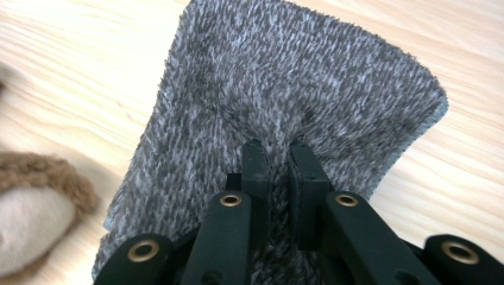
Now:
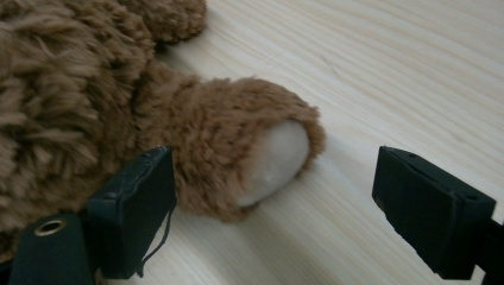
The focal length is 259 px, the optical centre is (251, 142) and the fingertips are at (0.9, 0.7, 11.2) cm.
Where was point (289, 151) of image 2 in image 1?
[25, 218]
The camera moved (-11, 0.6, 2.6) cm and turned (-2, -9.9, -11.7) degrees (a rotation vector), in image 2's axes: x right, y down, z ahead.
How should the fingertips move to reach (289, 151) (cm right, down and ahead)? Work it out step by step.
Match in image 1: (25, 218)
Lens distortion: small
With the camera's turn undone = (25, 218) rotated by (2, 9.9, 11.7) degrees = (87, 163)
Disparity in x = 87 - 289 = -202 px
Pixels from centre = 87 - 251 = -164 px
Depth = (focal length * move right - pixels from centre * move ahead) / disparity = (259 * (-11) - (-164) * 2.6) / (-202) = (-2849 - (-426.4)) / (-202) = -2422.6 / (-202) = 12.0 cm
Right of the camera = (x - centre x) * depth / focal length = (289 - 251) * 12.0 / 259 = 1.8 cm
Down from the camera = (y - centre y) * depth / focal length = (151 - 142) * 12.0 / 259 = 0.4 cm
Offset = (right, down, depth) - fingertips = (1.8, 0.4, 12.0) - (0.9, 0.7, 11.2) = (0.9, -0.3, 0.8) cm
Between the fingers? maybe
